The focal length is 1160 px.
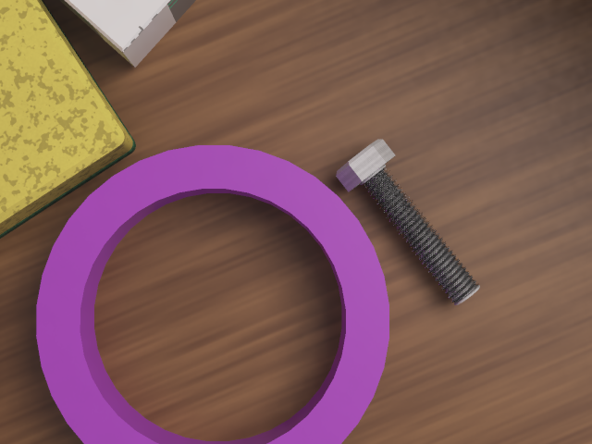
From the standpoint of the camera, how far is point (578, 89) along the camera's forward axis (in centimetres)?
35.7

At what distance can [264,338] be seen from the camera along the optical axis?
354mm

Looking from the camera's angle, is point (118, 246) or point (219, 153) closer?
point (219, 153)

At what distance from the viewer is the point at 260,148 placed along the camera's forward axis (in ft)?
1.17

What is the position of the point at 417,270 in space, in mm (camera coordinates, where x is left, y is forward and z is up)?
(-37, 355, -15)

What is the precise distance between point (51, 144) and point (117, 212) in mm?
26

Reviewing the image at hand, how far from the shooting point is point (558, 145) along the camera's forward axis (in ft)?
1.17

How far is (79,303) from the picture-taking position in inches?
12.99

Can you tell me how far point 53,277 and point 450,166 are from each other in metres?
0.12

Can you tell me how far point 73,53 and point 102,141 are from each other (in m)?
0.03

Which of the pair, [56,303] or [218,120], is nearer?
[56,303]

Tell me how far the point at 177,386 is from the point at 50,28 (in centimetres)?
11.3

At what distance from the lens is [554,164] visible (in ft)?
1.17

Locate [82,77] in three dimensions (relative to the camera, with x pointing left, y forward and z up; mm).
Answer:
(61, 329, 41)

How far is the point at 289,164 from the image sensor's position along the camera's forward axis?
0.33m

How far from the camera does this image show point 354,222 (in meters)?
0.33
